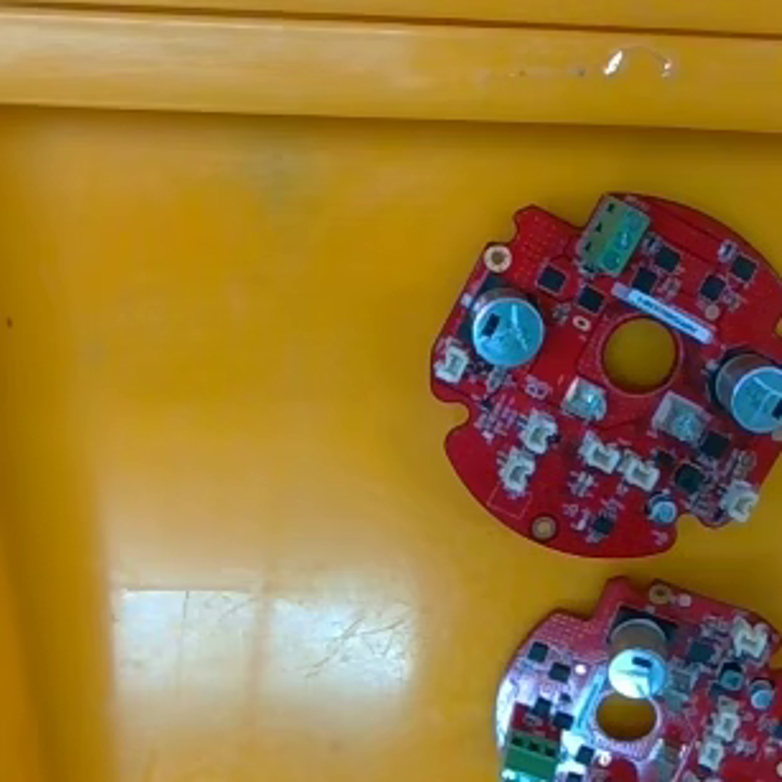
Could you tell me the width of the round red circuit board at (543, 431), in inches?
The estimated width of the round red circuit board at (543, 431) is 3.5 inches.
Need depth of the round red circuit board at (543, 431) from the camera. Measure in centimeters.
The distance between the lens and the round red circuit board at (543, 431) is 24.5 centimeters.
